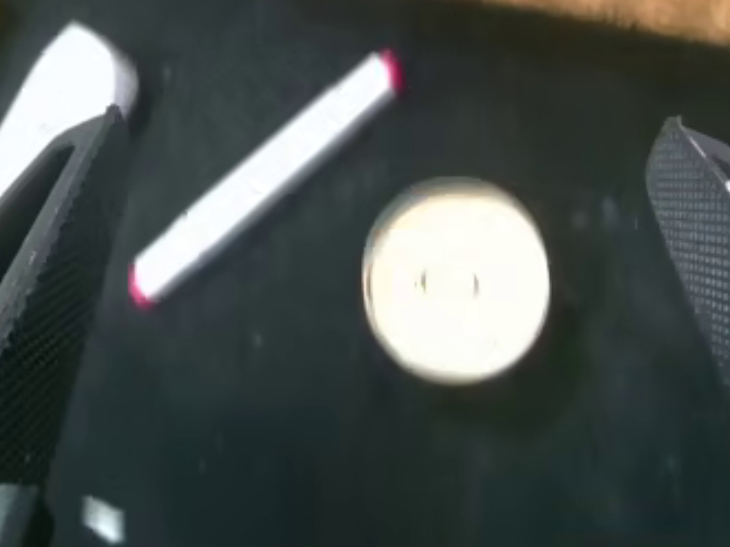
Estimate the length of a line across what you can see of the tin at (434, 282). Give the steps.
True size ≈ 6.7 cm
Endpoints: (362, 282), (550, 282)
Size in pixels = 550 - 362 = 188 px
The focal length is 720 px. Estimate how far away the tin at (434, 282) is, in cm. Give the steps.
Depth = focal length * true size / size in pixels = 720 * 6.7 / 188 = 25.7 cm
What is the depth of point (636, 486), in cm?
25.0
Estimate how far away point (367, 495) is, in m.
0.274
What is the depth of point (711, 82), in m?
0.286
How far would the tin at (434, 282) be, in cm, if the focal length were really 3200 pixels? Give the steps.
Depth = focal length * true size / size in pixels = 3200 * 6.7 / 188 = 114.0 cm
